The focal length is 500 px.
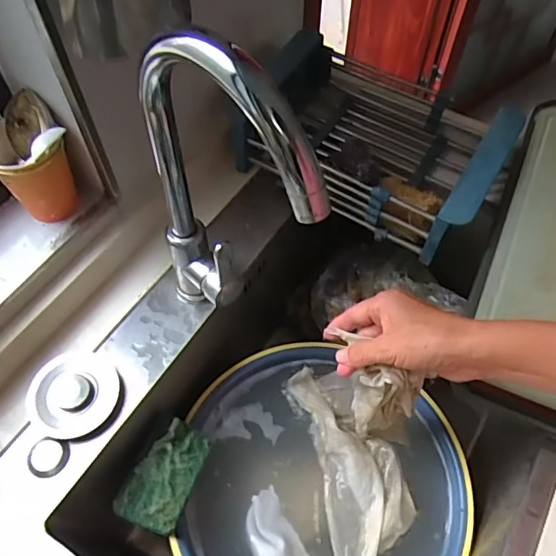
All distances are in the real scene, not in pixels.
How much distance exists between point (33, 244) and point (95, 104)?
0.159m

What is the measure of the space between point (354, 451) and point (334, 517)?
0.236 feet

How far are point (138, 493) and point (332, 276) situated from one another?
37.0 cm

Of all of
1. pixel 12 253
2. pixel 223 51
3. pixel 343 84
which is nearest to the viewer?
pixel 223 51

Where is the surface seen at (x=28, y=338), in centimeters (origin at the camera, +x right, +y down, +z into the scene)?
(-26.6, 6.4, 53.4)

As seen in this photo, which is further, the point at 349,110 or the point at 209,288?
the point at 349,110

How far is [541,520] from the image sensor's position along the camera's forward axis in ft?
1.454

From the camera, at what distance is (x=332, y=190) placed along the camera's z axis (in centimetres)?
59.6

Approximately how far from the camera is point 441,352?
36.8cm

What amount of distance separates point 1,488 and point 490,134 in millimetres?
610

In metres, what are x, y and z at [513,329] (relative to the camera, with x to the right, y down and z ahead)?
(0.167, 0.036, 0.357)

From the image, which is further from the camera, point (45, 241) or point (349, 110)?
point (349, 110)

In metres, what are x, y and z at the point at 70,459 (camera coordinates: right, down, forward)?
(-0.196, 0.171, 0.474)

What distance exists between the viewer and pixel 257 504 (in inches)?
21.79

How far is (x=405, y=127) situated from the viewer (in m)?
0.687

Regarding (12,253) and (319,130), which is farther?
(319,130)

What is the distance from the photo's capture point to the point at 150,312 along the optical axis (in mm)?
561

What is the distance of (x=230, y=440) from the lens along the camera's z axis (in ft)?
1.938

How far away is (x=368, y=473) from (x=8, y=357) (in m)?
0.404

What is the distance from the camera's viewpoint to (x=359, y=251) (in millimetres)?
770

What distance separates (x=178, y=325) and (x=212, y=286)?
0.257 ft

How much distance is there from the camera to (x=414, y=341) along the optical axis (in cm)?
37.8

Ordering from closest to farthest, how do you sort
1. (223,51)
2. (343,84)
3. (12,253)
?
(223,51) → (12,253) → (343,84)
